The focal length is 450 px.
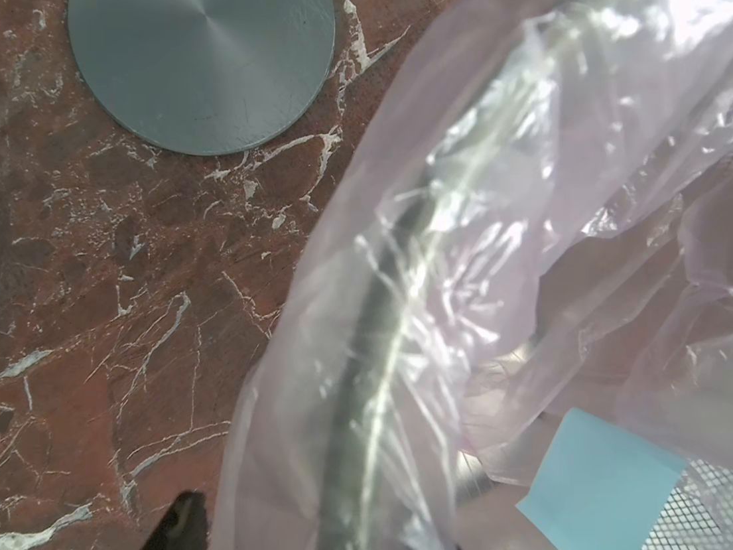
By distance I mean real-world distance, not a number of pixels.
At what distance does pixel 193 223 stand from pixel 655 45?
291 millimetres

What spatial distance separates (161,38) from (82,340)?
0.698ft

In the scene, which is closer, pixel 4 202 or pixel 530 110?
pixel 530 110

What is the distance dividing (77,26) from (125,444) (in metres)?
0.283

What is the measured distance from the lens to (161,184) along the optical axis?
12.13 inches

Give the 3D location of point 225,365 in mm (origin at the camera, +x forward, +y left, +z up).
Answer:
(313, 104, -62)

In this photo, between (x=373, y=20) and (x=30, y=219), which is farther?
(x=373, y=20)

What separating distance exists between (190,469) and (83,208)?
191 mm

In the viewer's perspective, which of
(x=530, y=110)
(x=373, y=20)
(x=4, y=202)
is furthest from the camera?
(x=373, y=20)

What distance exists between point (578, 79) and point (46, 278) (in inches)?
13.15

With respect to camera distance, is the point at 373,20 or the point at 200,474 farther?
the point at 373,20

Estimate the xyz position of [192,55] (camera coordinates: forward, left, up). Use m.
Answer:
(0.308, 0.130, 0.153)

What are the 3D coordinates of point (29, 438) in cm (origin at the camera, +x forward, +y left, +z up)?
(27.5, 23.0, -10.5)

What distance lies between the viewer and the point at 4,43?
28.3 cm

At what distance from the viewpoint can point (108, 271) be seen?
0.295m

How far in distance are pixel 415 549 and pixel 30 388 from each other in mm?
322

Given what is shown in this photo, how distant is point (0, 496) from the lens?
0.880ft

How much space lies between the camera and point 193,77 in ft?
1.010

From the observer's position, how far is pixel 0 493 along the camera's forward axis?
0.880 ft

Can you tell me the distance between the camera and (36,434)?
27.6cm

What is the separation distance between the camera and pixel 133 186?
0.303 m

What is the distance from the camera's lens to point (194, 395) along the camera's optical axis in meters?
0.306

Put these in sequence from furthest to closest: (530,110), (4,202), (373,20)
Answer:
(373,20) > (4,202) > (530,110)
